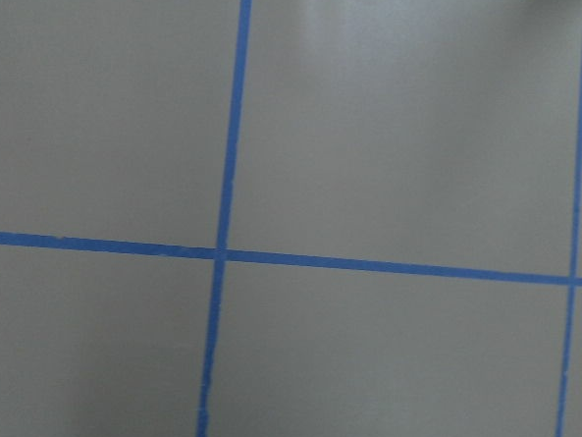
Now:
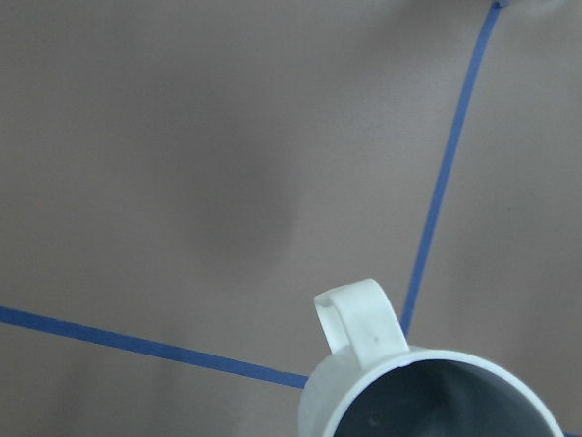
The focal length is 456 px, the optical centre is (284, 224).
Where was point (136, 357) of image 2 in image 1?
[419, 277]
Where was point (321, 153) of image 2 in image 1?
[502, 114]
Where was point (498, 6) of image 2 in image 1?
out of view
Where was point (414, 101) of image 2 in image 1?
[553, 64]
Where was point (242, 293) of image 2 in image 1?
[473, 221]
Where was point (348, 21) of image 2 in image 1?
[501, 17]
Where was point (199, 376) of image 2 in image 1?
[458, 283]
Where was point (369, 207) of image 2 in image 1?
[539, 145]
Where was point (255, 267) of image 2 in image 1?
[477, 202]
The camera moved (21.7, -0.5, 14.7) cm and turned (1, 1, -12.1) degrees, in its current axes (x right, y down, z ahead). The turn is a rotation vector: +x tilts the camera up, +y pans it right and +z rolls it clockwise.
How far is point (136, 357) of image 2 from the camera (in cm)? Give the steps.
Match in image 1: (419, 277)
Lens distortion: small
Without the rotation = (419, 277) rotated by (-1, -1, 12.1) degrees = (396, 311)
Disparity in x = 396 - 136 = 260 px
Pixels from centre = 396 - 284 = 112 px
Depth = (focal length * move right - pixels from centre * move ahead) / disparity = (456 * 21.7 - 112 * 14.7) / 260 = (9895.2 - 1646.4) / 260 = 8248.8 / 260 = 31.7 cm
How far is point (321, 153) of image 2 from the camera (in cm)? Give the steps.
Match in image 1: (502, 114)
Lens distortion: small
Without the rotation = (502, 114) rotated by (-1, -1, 12.1) degrees = (509, 170)
Disparity in x = 509 - 321 = 188 px
Pixels from centre = 509 - 284 = 225 px
Depth = (focal length * move right - pixels from centre * move ahead) / disparity = (456 * 21.7 - 225 * 14.7) / 188 = (9895.2 - 3307.5) / 188 = 6587.7 / 188 = 35.0 cm
